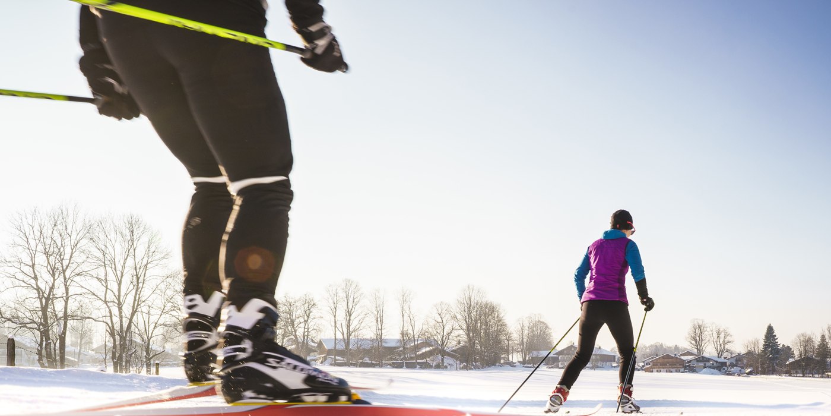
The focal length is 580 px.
How far back from the lens is the black ski pant @ [590, 336]?
A. 2.0 metres
B. 4.0 metres
B.
is the spot at pixel [311, 21] more distant from the lens than the blue jacket sleeve @ [581, 276]
A. No
B. Yes
A.
I'm wondering how far the black ski pant @ [590, 336] is from the blue jacket sleeve @ [581, 276].
A. 0.3 metres
B. 0.1 metres
C. 0.5 metres
C.
What distance separates the spot at pixel [268, 182] from the camera?
A. 1.7 metres
B. 7.0 metres
C. 0.8 metres
D. 3.5 metres
A.
Could you estimate how far the spot at pixel [203, 319] is from the camera?
A. 1.3 metres
B. 1.0 metres
C. 2.7 metres
D. 1.9 metres
D.
